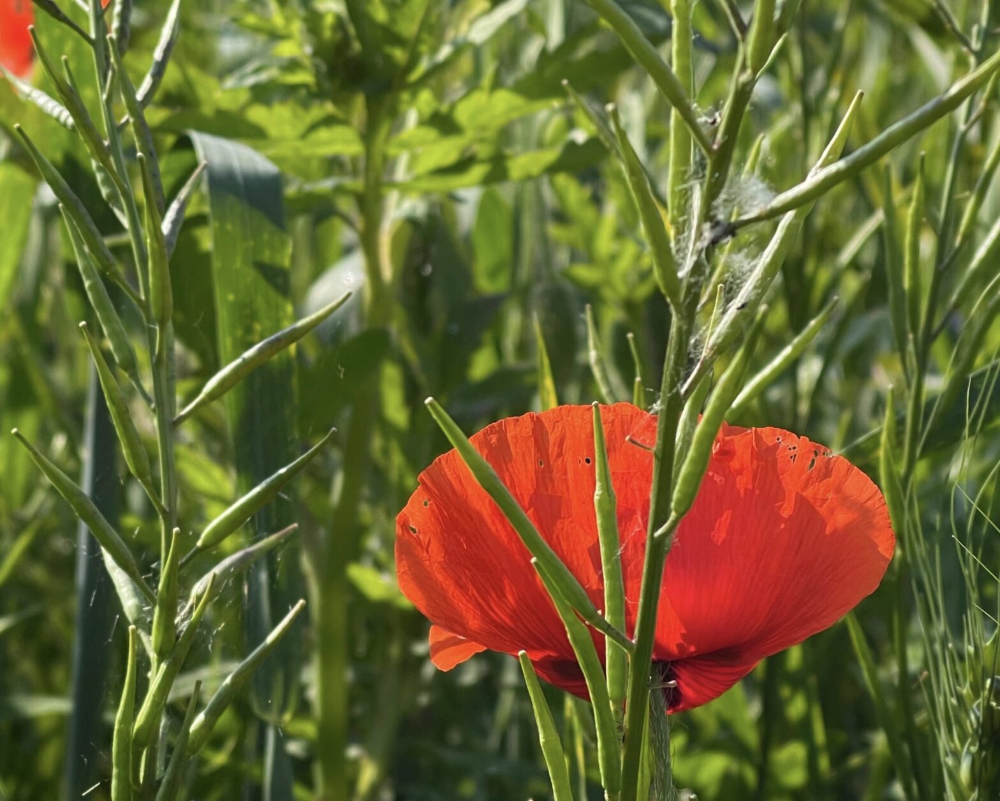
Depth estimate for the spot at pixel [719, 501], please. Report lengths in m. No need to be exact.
0.28 m
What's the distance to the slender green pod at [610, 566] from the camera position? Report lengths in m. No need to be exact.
0.26 m
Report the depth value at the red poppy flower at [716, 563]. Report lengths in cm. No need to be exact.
27 cm
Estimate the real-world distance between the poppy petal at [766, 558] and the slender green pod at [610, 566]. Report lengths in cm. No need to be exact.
3 cm
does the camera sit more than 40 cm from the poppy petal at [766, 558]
no
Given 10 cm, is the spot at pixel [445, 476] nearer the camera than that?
no
